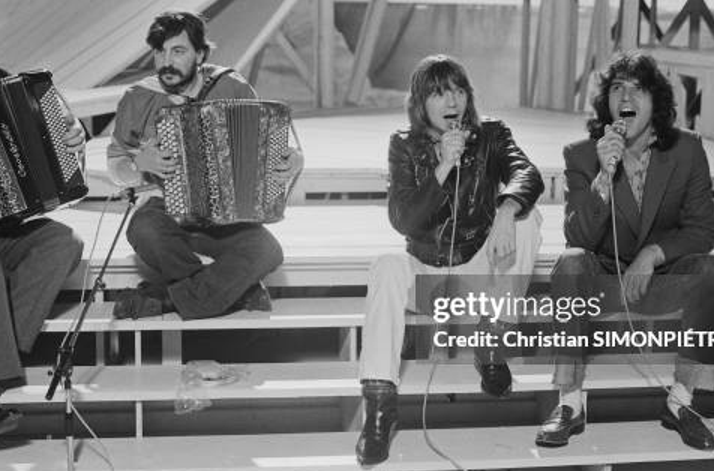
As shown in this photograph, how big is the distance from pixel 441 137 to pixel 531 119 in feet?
22.4

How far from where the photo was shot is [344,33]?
778 inches

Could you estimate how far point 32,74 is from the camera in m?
5.47

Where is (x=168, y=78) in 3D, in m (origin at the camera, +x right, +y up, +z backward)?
(-0.51, 0.42, -6.09)

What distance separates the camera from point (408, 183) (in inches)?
218

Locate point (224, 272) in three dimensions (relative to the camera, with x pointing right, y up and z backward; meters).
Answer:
(-0.35, -0.10, -5.96)

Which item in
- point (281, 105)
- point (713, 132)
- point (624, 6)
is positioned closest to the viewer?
point (281, 105)

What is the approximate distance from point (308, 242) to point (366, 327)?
5.36 feet

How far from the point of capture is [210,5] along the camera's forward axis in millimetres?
11383

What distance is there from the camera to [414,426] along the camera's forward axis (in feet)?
20.6

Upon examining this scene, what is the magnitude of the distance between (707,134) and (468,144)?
5534 mm

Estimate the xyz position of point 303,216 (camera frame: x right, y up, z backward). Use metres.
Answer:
(-0.19, 0.07, -7.93)

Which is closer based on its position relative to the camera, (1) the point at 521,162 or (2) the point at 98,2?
(1) the point at 521,162

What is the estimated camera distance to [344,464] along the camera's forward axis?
5344mm

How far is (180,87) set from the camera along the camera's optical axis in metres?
6.15

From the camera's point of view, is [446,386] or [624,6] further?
[624,6]

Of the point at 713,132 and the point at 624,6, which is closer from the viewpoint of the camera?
the point at 713,132

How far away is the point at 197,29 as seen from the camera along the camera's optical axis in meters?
5.97

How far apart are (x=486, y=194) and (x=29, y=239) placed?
3.91 feet

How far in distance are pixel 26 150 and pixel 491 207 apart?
1176 mm

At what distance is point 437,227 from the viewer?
558 centimetres

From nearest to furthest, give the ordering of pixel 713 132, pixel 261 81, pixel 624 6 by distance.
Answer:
pixel 713 132 → pixel 624 6 → pixel 261 81

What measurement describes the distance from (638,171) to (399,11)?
1440 centimetres
